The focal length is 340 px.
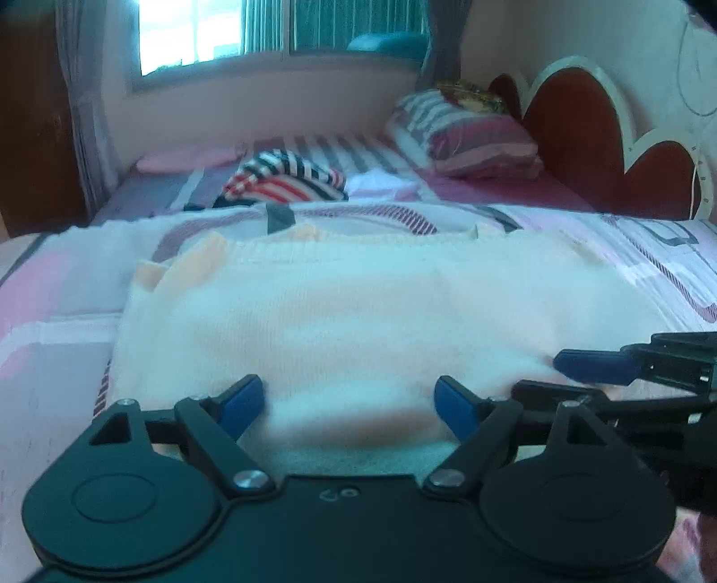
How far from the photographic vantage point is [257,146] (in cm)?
139.1

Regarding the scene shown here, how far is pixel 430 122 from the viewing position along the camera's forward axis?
3.836 ft

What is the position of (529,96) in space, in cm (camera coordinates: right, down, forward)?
(82.3, -100.7, 118.8)

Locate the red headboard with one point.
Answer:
(582,135)

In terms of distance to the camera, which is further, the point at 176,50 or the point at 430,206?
the point at 176,50

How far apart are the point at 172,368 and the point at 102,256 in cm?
17.9

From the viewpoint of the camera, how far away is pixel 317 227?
0.898ft

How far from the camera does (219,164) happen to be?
4.002ft

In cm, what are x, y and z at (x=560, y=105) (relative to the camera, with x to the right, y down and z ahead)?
(87.5, -86.6, 102.9)

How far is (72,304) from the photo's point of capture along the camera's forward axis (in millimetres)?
194

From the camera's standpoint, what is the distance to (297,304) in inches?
7.69

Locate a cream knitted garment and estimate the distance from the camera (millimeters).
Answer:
(358,314), 196 millimeters

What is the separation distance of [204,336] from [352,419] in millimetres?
97

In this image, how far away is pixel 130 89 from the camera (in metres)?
1.124

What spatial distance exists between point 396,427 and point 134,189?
1402mm

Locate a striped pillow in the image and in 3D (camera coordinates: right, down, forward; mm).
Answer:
(466,135), at (410, -640, 1067)

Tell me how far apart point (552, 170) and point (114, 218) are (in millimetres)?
1737

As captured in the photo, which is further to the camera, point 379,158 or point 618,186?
point 379,158

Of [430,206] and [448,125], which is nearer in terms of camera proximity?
[430,206]

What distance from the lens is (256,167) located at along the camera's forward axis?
71.4cm
